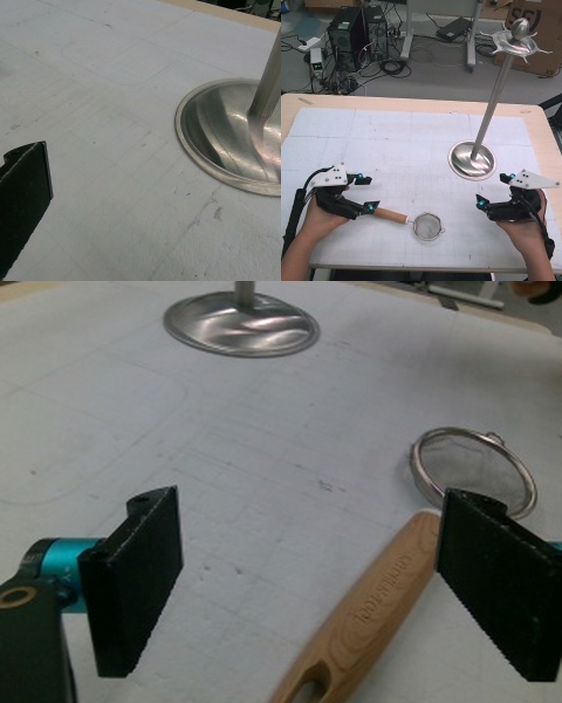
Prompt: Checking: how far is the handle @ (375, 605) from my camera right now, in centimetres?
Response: About 14.7 cm

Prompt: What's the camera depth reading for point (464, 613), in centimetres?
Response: About 16.8 cm

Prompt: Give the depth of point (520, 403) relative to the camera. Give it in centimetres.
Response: About 32.0 cm

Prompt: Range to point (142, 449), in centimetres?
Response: About 22.1 cm

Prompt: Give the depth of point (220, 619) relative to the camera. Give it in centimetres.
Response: About 15.2 cm

